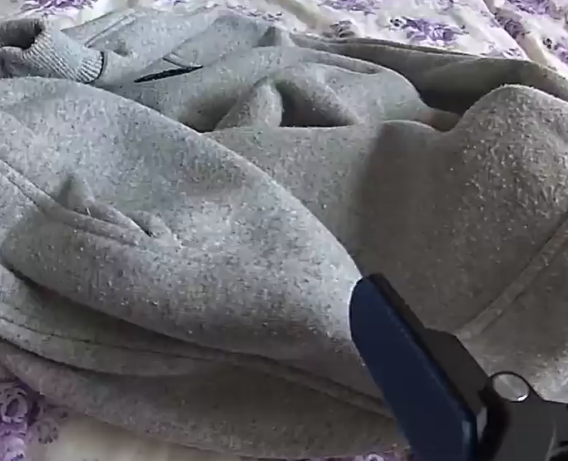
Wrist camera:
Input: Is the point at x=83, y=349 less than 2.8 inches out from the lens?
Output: No.
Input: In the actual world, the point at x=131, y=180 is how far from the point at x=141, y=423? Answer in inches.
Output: 3.5
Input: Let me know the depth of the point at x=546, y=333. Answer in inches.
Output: 6.0
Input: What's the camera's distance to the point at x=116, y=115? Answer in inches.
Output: 7.7
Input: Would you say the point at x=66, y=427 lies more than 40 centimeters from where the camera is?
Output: No.
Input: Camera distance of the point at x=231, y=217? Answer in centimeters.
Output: 16.6
